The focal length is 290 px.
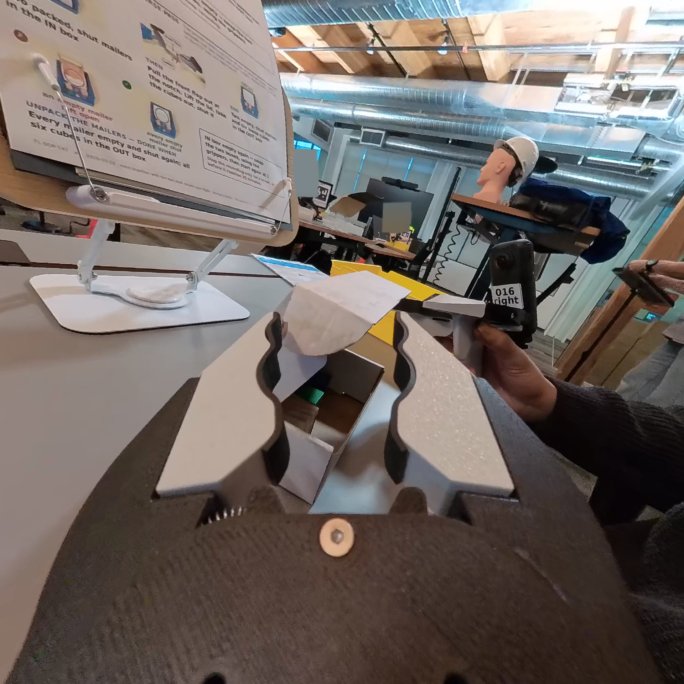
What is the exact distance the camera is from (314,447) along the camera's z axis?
0.611 feet

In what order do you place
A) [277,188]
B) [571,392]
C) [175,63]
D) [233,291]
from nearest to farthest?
[175,63] → [571,392] → [277,188] → [233,291]

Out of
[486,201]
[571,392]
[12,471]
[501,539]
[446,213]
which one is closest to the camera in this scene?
[501,539]

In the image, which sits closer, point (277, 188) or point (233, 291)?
point (277, 188)

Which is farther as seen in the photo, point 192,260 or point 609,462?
point 192,260

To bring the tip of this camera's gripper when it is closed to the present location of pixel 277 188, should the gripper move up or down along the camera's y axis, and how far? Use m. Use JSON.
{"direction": "up", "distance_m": 0.203}

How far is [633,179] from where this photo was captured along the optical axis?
14.364 feet

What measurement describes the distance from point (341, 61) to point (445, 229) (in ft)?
18.544

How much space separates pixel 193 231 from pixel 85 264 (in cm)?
13.9

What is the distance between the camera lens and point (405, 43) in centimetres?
410.5

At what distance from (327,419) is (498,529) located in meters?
0.245

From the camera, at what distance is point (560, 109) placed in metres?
3.506

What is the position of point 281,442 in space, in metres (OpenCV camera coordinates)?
(-0.016, 0.026, 0.074)

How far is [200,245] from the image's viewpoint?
379.3 centimetres

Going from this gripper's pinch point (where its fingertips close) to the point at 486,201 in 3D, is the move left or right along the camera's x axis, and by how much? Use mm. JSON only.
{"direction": "right", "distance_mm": 781}

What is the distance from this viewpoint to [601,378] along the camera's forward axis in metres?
3.429

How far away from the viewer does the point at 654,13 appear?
6.046 ft

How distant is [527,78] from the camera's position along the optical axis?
13.397 feet

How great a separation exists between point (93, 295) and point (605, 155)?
6.014 m

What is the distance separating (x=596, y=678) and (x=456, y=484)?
0.029m

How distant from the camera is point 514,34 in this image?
11.348 ft

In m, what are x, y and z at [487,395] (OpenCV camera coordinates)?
(0.043, 0.016, 0.085)

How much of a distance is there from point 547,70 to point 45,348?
566.0 centimetres

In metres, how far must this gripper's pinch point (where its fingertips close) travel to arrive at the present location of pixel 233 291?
0.449

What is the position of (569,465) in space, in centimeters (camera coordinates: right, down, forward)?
(144.2, 78.4, 181.6)

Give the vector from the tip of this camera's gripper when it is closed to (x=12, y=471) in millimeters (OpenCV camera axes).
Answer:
(-190, 89, 12)

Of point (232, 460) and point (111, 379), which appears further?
point (111, 379)
